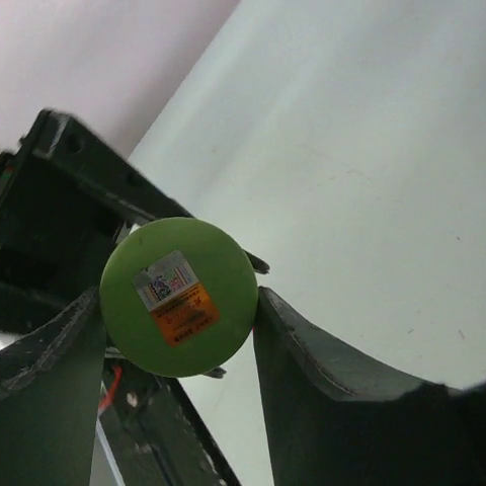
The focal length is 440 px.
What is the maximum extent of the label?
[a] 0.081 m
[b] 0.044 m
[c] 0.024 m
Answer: c
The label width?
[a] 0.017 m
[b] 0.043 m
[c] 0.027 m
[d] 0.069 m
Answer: a
